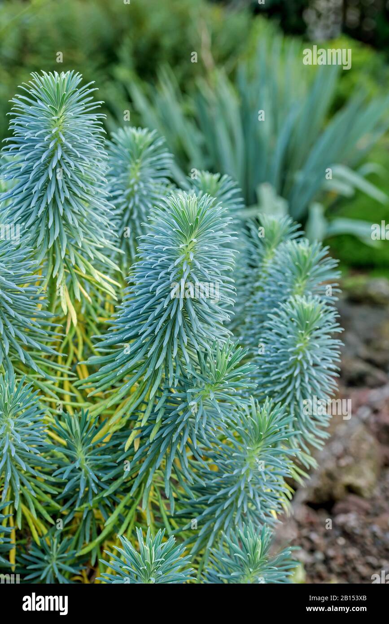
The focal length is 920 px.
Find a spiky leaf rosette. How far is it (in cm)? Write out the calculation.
Position in the image: (170, 302)
Edges: (127, 412), (211, 199)
Size in pixels = √((211 − 127)² + (412 − 199)²) = 229 px
Actual size ≈ 21.0 cm
Distance from the camera = focal length × actual size ÷ size in pixels = 920 × 21.0 ÷ 229 = 84.4 cm
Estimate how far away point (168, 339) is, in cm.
84.7
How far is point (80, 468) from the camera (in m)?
0.910
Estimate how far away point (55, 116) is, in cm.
85.9
